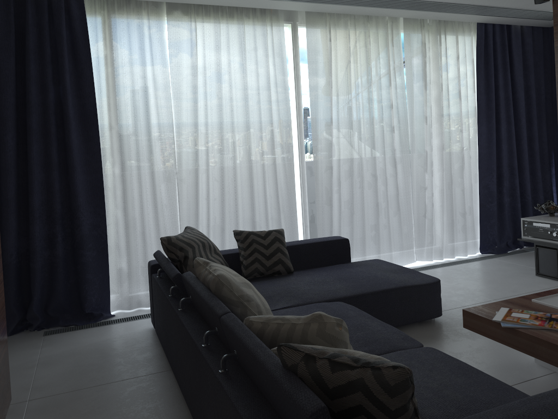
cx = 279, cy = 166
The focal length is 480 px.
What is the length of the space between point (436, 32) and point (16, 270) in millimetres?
4506

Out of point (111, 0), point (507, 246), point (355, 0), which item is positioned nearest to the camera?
point (111, 0)

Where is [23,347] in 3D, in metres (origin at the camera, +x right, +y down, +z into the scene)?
(-1.77, 1.25, 3.33)

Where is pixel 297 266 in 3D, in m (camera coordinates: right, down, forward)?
(0.15, 0.80, 3.86)

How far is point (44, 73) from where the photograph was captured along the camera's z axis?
3695 millimetres

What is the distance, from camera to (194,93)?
415cm

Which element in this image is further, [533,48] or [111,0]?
[533,48]

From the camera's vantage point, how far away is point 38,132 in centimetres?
368

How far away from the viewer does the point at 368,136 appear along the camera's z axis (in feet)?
15.8

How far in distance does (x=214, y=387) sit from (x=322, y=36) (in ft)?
11.8

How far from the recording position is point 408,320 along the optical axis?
10.6 feet

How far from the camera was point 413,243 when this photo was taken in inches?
197

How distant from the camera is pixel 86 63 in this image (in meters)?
3.82

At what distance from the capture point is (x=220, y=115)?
425 centimetres

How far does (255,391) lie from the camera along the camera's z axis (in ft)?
5.23

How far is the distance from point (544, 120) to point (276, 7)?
3529mm

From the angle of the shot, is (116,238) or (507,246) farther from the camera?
(507,246)

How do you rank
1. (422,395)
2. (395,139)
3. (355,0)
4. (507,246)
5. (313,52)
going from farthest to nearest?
(507,246)
(395,139)
(313,52)
(355,0)
(422,395)

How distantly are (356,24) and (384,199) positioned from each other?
1.78 metres

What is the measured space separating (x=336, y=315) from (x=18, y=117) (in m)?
2.79

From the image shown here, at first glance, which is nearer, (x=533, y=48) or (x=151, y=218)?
(x=151, y=218)

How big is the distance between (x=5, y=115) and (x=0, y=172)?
426 mm

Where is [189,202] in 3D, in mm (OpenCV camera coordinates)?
(-779, 311, 4210)
